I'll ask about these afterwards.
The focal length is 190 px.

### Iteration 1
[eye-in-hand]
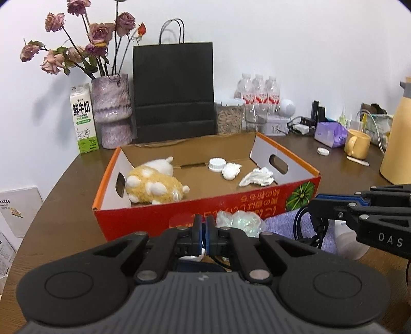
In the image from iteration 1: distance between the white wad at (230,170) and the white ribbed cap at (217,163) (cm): 4.7
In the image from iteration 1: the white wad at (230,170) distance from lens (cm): 39.9

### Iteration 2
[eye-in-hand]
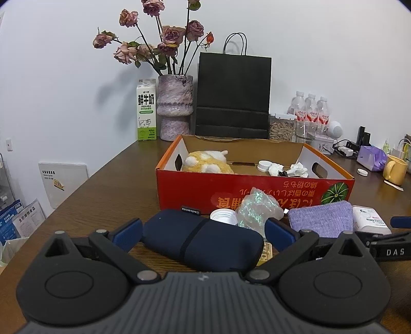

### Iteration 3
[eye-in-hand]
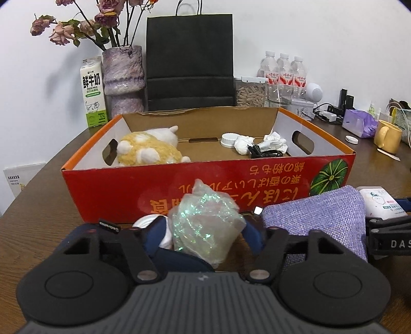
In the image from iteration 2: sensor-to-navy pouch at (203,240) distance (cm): 19.6

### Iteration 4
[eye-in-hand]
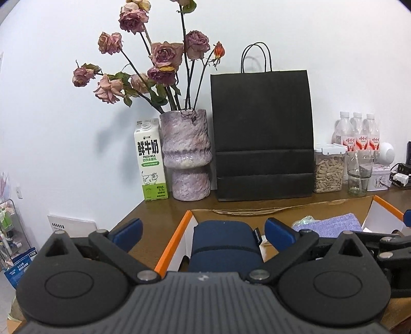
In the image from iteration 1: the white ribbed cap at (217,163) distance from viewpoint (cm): 43.5
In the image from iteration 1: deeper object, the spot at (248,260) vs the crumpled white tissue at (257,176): crumpled white tissue at (257,176)
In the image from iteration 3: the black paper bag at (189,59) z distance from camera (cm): 49.2
